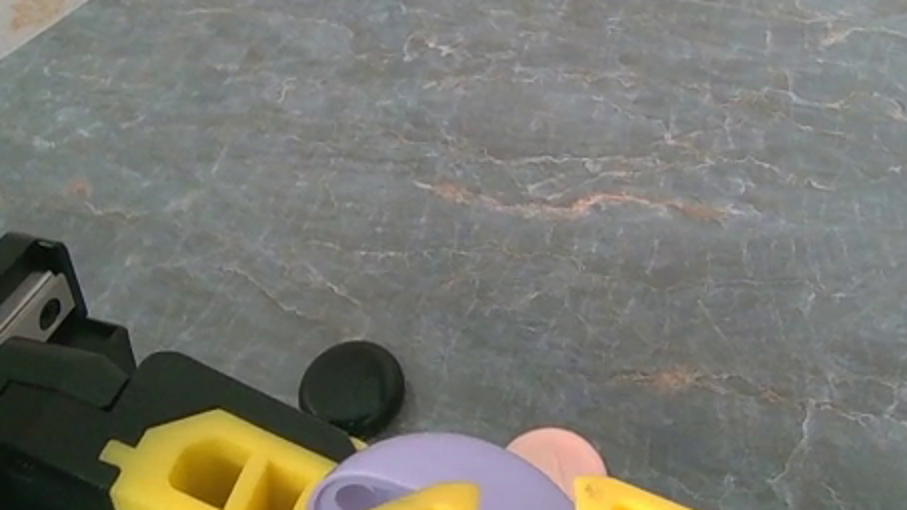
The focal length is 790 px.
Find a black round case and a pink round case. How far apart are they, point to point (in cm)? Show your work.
Black round case: at (355, 385), depth ≈ 35.8 cm
Pink round case: at (555, 453), depth ≈ 32.8 cm
Gap in the image plane ≈ 9.3 cm
Depth gap = 35.8 - 32.8 = 3.0 cm
Straight-line distance = √(gap in the image plane² + depth gap²) = √(9.3² + 3.0²) = 9.8 cm
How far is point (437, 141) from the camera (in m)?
0.474
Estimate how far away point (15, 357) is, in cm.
12.1
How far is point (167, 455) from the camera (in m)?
0.120
